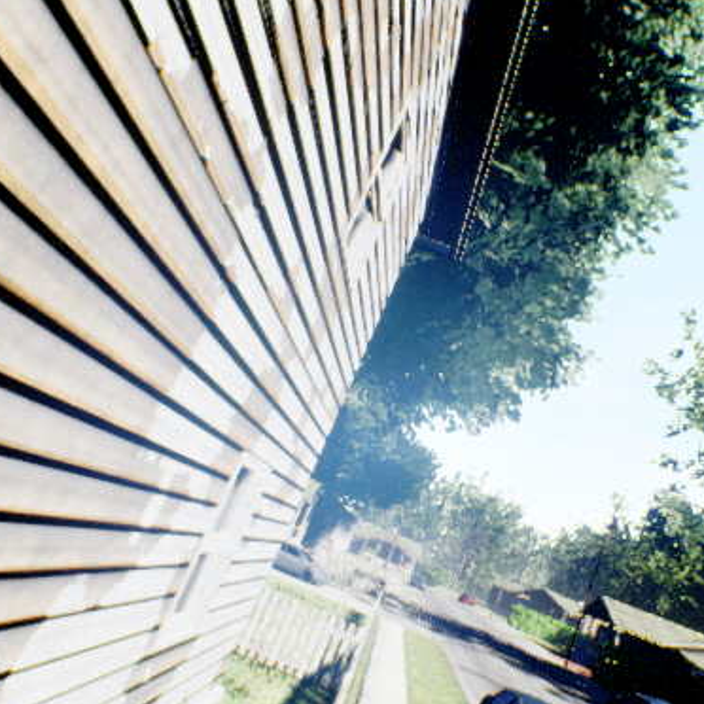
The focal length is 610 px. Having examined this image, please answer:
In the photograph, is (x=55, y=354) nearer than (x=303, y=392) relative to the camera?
Yes

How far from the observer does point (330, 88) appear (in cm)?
392

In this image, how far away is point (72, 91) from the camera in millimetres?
2042

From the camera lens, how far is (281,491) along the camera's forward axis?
647 cm

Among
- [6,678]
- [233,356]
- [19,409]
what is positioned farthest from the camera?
[233,356]

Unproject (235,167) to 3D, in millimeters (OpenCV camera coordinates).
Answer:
(-525, -848, 3140)

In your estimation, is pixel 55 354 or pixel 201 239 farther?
pixel 201 239

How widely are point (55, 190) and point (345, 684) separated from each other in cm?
876

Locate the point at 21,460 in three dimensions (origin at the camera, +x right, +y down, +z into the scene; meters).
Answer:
(-1.18, 0.42, 2.35)

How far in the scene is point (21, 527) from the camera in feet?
8.12

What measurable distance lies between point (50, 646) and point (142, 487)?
0.86 m

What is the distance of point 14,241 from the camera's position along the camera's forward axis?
6.58 feet

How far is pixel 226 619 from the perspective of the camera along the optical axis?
20.3 ft

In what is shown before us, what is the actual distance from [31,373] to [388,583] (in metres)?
61.0

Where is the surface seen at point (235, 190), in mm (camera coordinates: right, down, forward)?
(-542, -763, 3218)

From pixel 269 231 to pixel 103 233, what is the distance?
4.93 ft

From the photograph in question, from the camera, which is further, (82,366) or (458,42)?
(458,42)

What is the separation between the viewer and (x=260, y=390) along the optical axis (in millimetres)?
4647

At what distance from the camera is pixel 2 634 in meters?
2.59

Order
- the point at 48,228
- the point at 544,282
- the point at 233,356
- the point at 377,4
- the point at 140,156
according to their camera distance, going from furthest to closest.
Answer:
the point at 544,282 → the point at 377,4 → the point at 233,356 → the point at 140,156 → the point at 48,228

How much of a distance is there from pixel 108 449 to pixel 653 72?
17.1 m

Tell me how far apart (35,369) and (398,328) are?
15.6 m

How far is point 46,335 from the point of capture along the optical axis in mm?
2266
